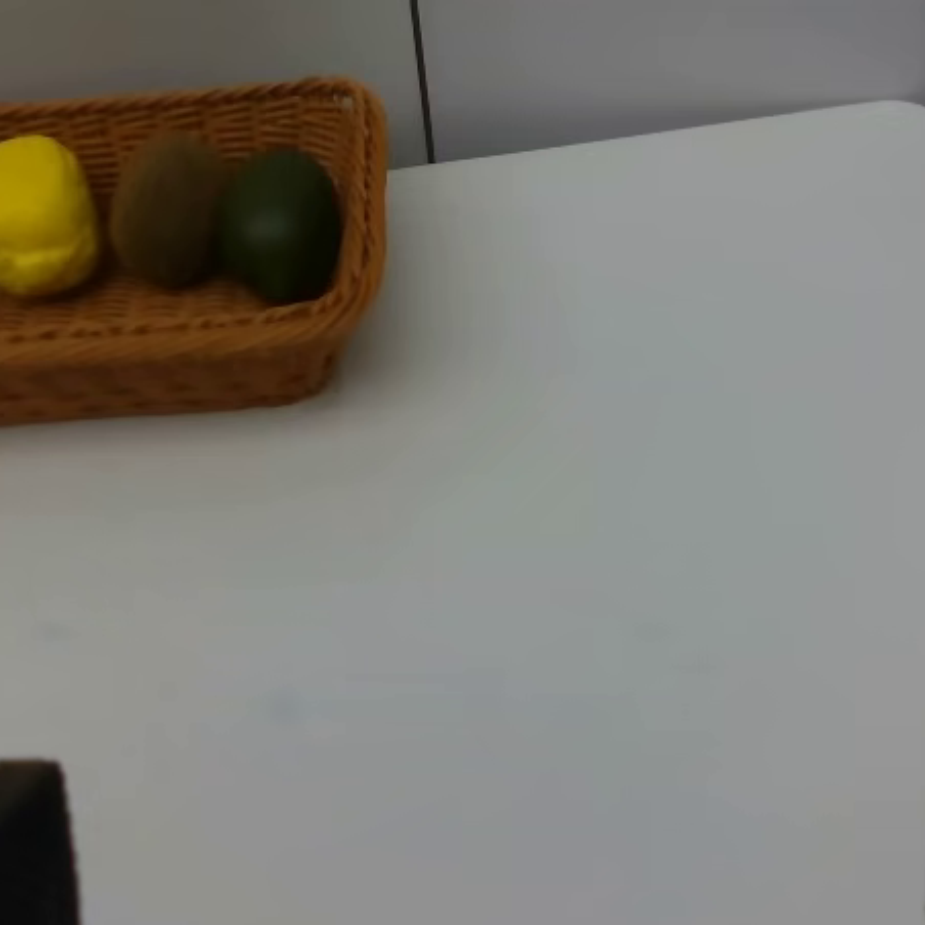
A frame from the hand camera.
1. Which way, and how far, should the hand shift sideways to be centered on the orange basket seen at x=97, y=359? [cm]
14.7 to the left
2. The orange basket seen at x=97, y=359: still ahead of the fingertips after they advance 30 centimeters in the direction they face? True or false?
true
